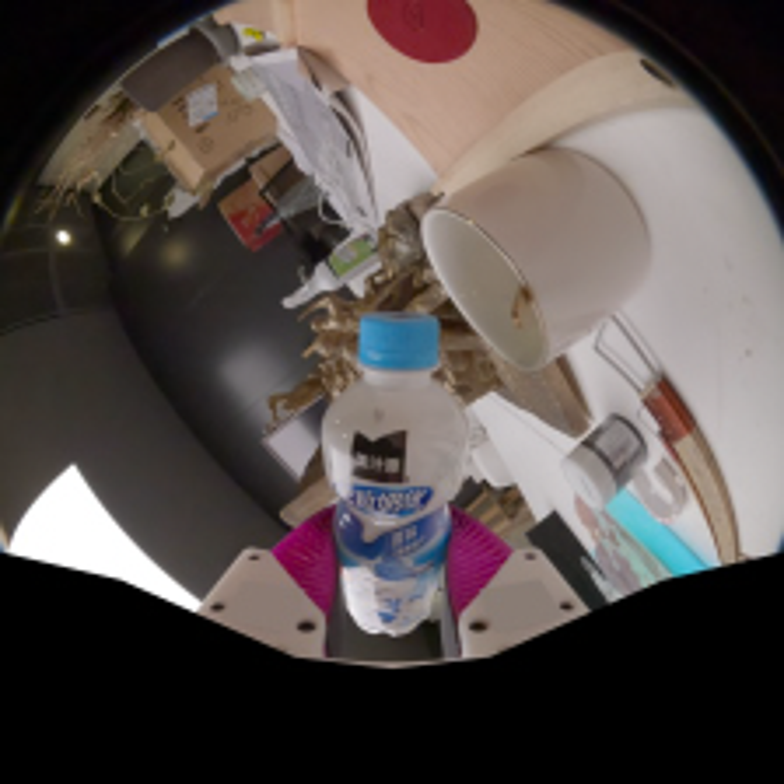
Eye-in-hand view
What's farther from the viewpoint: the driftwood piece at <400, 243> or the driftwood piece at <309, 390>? the driftwood piece at <309, 390>
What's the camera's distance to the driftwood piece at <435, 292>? about 26 cm
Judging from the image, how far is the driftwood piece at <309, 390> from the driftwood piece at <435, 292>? about 36 cm
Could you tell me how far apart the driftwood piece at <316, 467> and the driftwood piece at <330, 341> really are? about 24 cm
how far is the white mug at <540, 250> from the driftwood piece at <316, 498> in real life about 40 cm
